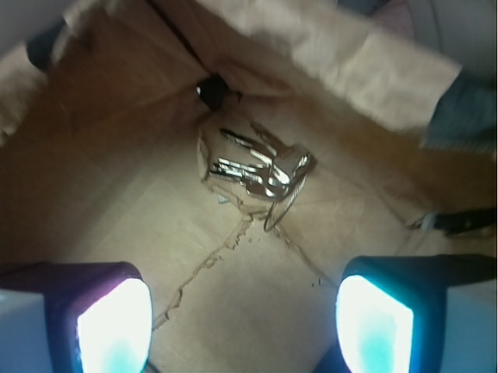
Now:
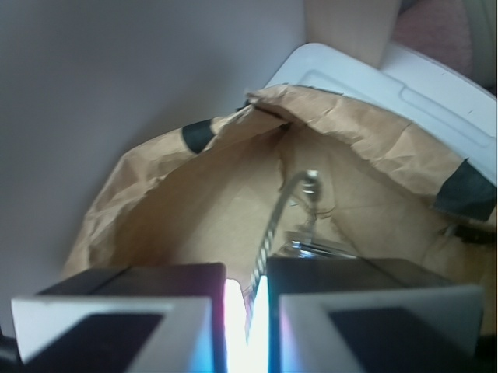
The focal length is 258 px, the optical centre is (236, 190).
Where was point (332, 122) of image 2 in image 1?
[261, 15]
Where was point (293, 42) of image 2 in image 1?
hidden
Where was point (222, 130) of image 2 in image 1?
[78, 20]
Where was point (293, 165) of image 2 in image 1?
[223, 151]
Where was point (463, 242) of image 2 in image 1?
[447, 236]
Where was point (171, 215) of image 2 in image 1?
[48, 213]
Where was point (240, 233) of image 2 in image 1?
[148, 241]
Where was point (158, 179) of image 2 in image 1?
[5, 134]
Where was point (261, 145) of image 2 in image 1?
[185, 128]
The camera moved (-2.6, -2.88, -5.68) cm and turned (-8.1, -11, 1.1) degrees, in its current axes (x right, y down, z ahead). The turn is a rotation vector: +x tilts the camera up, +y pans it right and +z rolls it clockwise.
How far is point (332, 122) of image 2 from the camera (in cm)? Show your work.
In image 1: (261, 15)
Lens distortion: too large to triangulate
Depth by eye ≈ 11.7 cm
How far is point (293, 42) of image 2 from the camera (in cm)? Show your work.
In image 1: hidden, so can't triangulate
Depth by eye ≈ 23.2 cm
